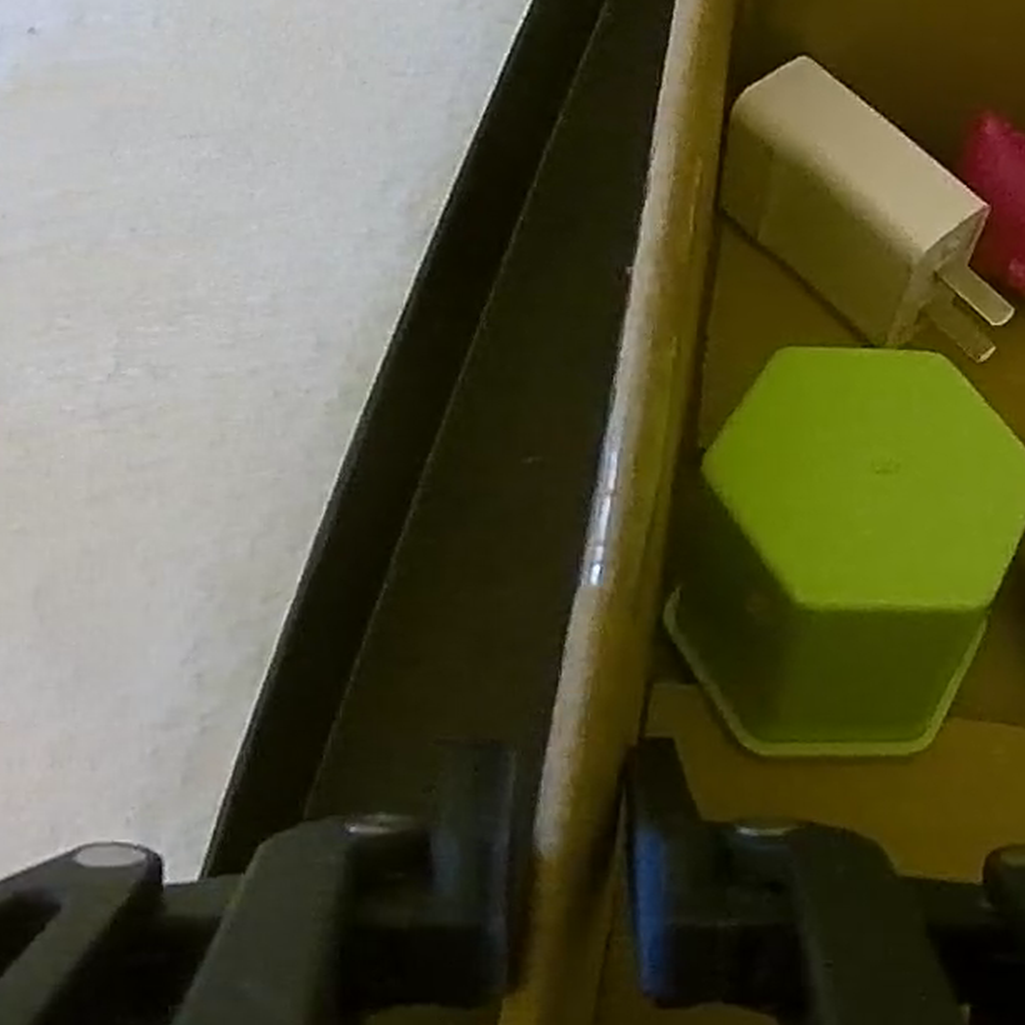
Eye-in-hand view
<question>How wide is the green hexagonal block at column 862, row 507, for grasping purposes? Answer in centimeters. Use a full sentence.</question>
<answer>Edge to edge, the green hexagonal block at column 862, row 507 spans 4.1 cm.</answer>
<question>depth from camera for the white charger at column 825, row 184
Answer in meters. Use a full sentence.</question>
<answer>Relative to the camera, the white charger at column 825, row 184 sits at a depth of 0.196 m.</answer>
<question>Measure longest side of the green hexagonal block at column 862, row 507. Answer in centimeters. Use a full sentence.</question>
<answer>Measured along its longest side, the green hexagonal block at column 862, row 507 is about 6.3 cm.</answer>
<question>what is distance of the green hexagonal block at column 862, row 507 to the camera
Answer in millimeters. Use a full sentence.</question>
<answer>From the lens, the green hexagonal block at column 862, row 507 is about 161 mm away.</answer>
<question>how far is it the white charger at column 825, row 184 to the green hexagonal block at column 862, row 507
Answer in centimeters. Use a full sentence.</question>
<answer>The distance separating the white charger at column 825, row 184 and the green hexagonal block at column 862, row 507 is roughly 6.3 cm.</answer>
